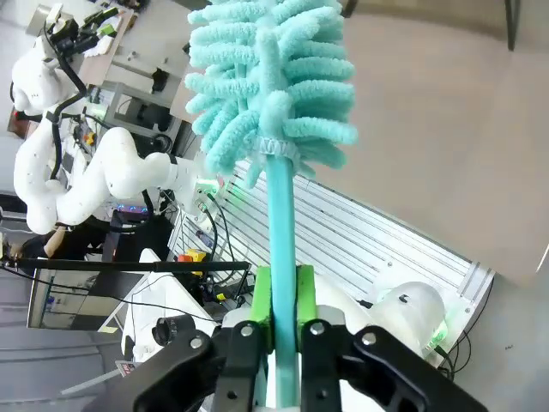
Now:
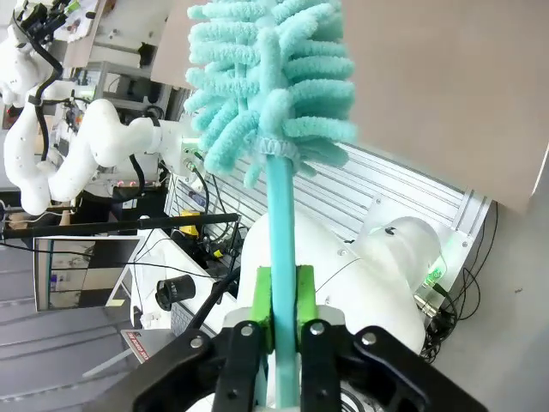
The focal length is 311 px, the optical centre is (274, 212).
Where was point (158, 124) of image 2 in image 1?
[175, 162]
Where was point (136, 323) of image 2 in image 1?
[127, 352]
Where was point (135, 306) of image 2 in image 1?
[127, 336]
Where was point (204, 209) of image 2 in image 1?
[211, 251]
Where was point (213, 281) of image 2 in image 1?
[215, 324]
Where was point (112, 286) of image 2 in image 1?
[108, 314]
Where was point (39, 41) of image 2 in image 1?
[66, 58]
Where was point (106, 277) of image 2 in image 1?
[103, 305]
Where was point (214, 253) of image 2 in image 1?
[217, 296]
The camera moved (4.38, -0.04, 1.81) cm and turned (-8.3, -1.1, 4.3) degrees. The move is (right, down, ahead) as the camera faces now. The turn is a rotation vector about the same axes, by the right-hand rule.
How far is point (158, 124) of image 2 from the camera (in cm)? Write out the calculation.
In image 1: (175, 162)
Lens distortion: too large to triangulate
Estimated depth ≈ 90.5 cm
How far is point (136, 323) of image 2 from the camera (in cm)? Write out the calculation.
In image 1: (127, 352)
Lens distortion: too large to triangulate
Estimated depth ≈ 131.3 cm
